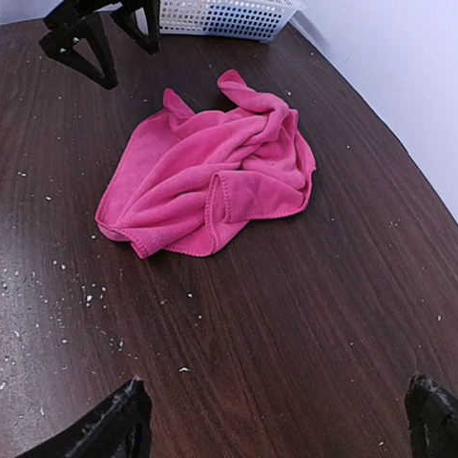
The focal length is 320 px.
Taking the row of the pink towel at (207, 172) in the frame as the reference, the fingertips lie below it.
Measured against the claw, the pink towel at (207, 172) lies left.
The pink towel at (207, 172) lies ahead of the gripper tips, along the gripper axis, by 0.240 m.
